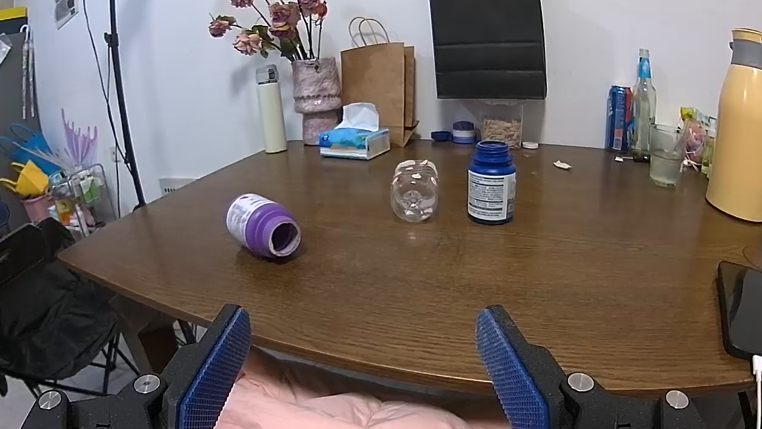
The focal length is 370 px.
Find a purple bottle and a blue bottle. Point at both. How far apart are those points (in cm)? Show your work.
Purple bottle: pixel (256, 221), depth ≈ 39.9 cm
Blue bottle: pixel (491, 203), depth ≈ 44.9 cm
Offset in the image plane ≈ 27.9 cm
Depth offset = 44.9 - 39.9 = 5.0 cm
Total distance = sqrt(offset in the image plane^2 + depth offset^2) = sqrt(27.9^2 + 5.0^2) = 28.3 cm
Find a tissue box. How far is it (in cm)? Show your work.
Location: (340, 143)
Opposite edges: (319, 142), (389, 144)
Size in pixels = sqrt((389 - 319)^2 + (144 - 142)^2) = 70 px
True size ≈ 16.4 cm
Depth = focal length * true size / size in pixels = 370 * 16.4 / 70 = 86.7 cm
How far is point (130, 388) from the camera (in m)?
0.067
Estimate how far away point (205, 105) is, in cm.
126.2
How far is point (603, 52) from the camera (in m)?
0.733
